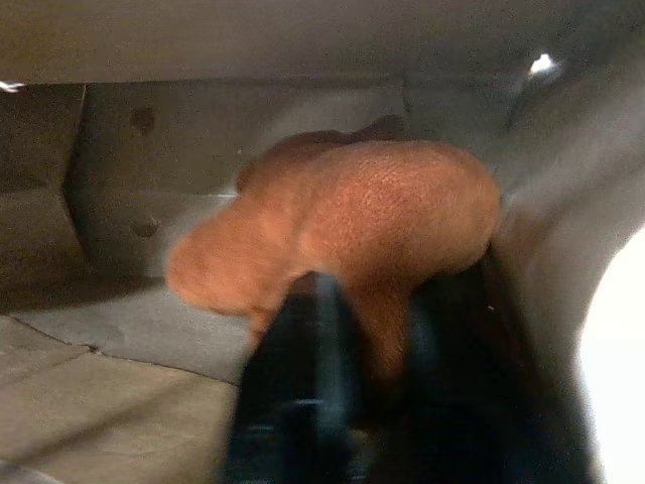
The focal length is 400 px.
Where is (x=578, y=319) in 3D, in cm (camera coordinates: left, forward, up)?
(-4.4, 6.6, -1.3)

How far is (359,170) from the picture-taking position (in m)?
0.076

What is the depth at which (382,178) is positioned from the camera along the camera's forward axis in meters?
0.074

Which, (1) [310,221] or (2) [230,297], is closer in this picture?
(1) [310,221]

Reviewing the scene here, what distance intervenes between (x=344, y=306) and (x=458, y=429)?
2.6 centimetres

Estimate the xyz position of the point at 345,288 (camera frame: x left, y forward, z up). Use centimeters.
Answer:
(-0.5, 7.3, -0.8)

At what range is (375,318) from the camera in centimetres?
7.0

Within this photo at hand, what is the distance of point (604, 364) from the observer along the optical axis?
0.060 meters

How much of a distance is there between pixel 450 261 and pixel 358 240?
19 mm

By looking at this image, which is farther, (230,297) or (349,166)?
(230,297)

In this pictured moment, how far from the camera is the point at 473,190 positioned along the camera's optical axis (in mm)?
77

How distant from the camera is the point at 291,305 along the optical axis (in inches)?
2.87

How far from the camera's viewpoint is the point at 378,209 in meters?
0.073

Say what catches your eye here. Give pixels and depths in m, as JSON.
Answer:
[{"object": "brown toy", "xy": [343, 227], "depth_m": 0.075}]

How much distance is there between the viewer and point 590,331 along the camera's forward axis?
0.063 meters

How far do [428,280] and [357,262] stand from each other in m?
0.015

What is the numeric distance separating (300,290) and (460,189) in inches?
1.41
